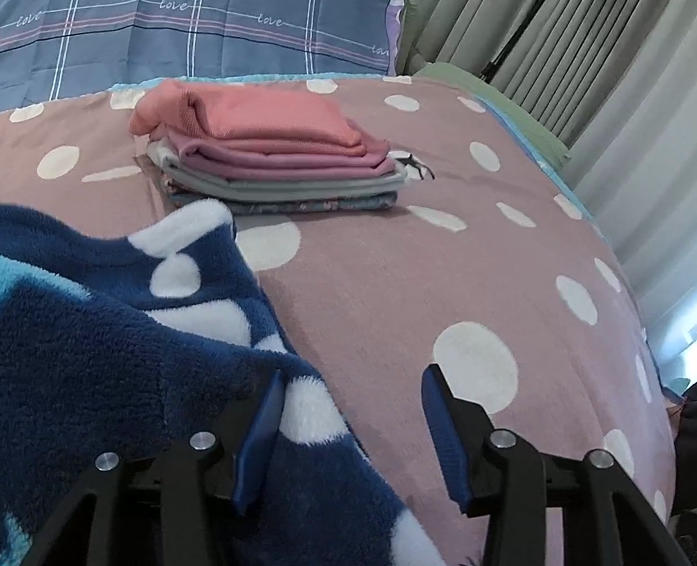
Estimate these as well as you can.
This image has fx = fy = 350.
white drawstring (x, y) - White drawstring not visible
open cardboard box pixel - Not found
closer to camera (the point at 249,59 vs the point at 159,414) - The point at 159,414
pink polka-dot bedspread (x, y) - 417,270
